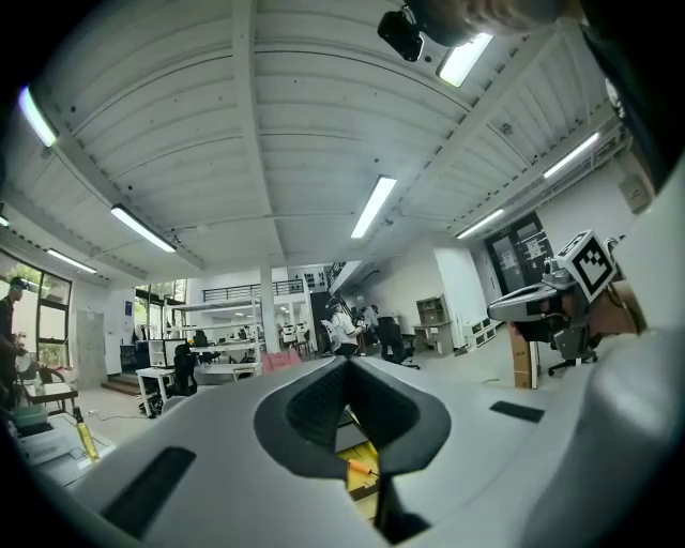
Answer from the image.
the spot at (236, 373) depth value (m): 2.17
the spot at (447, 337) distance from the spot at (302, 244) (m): 3.82
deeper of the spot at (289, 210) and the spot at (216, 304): spot at (216, 304)
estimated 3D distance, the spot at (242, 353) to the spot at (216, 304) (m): 2.14
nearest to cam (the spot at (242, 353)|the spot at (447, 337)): spot at (447, 337)
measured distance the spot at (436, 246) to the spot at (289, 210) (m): 3.34
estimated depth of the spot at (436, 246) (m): 3.63
